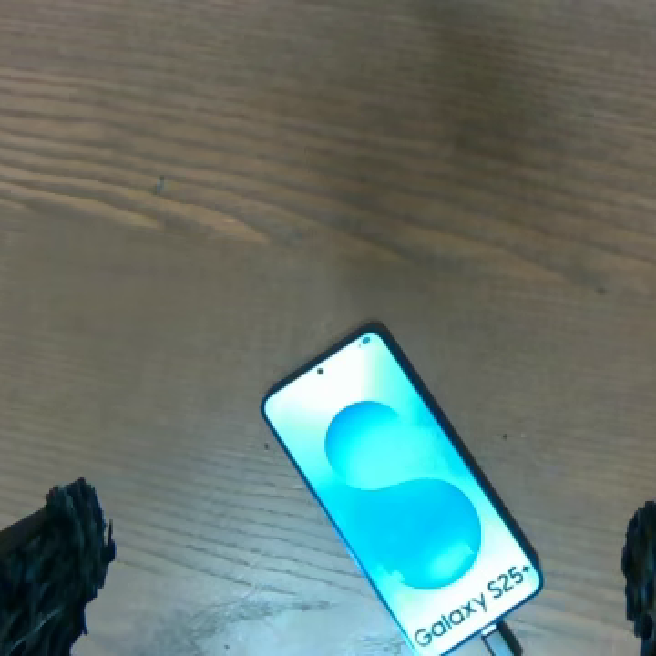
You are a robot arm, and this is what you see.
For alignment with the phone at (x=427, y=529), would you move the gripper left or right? Right, I think.
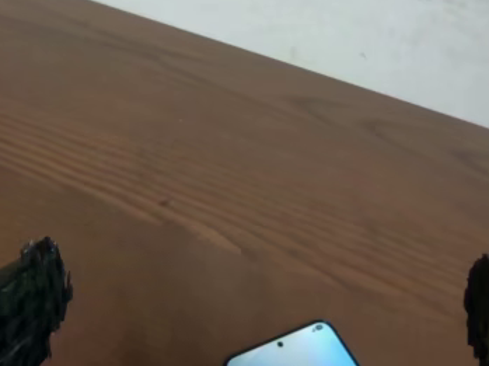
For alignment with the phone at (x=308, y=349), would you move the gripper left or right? Right, I think.
